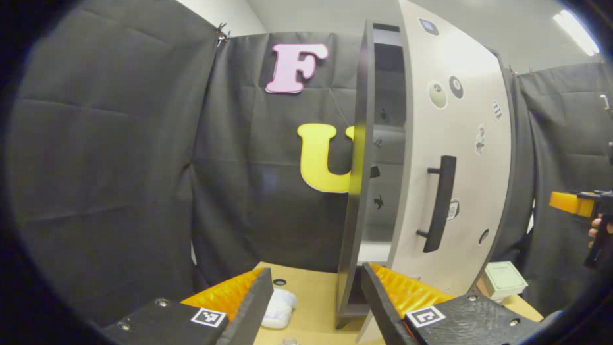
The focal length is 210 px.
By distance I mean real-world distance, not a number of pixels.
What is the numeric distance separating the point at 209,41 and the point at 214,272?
1472mm

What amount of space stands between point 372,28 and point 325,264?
107.1 cm

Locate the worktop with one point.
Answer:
(318,344)

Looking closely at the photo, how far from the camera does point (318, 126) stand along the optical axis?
0.907 metres

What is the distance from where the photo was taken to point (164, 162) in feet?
2.503

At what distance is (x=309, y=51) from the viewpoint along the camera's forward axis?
0.946 m

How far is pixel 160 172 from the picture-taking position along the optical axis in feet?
2.447

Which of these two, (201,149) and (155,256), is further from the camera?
(201,149)

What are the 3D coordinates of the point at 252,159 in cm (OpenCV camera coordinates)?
(-24.6, -6.5, 93.3)

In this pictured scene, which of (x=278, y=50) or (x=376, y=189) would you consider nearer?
(x=376, y=189)

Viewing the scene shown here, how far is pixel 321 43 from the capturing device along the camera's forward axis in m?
0.957

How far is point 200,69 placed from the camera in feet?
2.881

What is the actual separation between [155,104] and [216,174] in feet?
1.542

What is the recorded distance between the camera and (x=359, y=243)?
1.423 feet

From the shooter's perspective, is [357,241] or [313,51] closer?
[357,241]

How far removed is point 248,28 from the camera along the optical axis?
5.946 ft

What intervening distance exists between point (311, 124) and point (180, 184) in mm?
682

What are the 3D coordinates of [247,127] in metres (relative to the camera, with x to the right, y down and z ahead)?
(-0.277, -0.237, 0.939)
